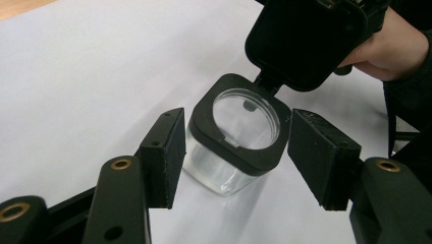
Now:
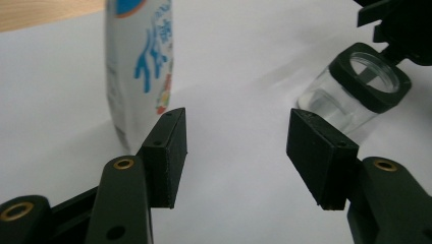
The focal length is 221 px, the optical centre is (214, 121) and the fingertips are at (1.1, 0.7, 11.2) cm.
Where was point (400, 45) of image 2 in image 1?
[274, 69]
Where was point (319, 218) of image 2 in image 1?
out of view
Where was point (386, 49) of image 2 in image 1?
[260, 75]
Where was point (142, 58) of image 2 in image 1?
out of view
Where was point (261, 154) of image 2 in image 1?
out of view
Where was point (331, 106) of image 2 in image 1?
[210, 167]
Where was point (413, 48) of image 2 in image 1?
[287, 71]
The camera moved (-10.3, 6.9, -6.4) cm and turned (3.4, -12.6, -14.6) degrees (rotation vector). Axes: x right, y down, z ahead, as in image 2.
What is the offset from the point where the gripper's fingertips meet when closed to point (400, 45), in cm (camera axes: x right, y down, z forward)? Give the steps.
Match in image 1: (274, 69)
Lens distortion: small
Corrected for the turn = (274, 69) rotated by (-3.4, 12.6, 14.6) degrees = (340, 103)
Shift in x = 340 - 400 = -60 px
Pixels from centre = 340 - 214 = 126 px
Depth = (focal length * move right - pixels from centre * move ahead) / shift = (221 * (-10.3) - 126 * (-6.4)) / (-60) = (-2276.3 - (-806.4)) / (-60) = -1469.9 / (-60) = 24.5 cm
Right of the camera ~ 20.8 cm
Down from the camera ~ -8.6 cm
Offset = (right, down, depth) - fingertips = (20.8, -8.6, 24.5) - (1.1, 0.7, 11.2) = (19.7, -9.3, 13.3) cm
If I closed now, would that point be between the fingertips? no
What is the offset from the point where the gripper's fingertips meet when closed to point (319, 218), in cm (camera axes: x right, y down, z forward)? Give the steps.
Match in image 1: out of view, so can't triangulate
Depth ~ 21.2 cm
Right of the camera = (x - centre x) * depth / focal length = (319 - 214) * 21.2 / 221 = 10.1 cm
Down from the camera = (y - centre y) * depth / focal length = (218 - 121) * 21.2 / 221 = 9.3 cm
Offset = (right, down, depth) - fingertips = (10.1, 9.3, 21.2) - (1.1, 0.7, 11.2) = (9.0, 8.6, 10.0) cm
If I closed now, would that point be between the fingertips? no
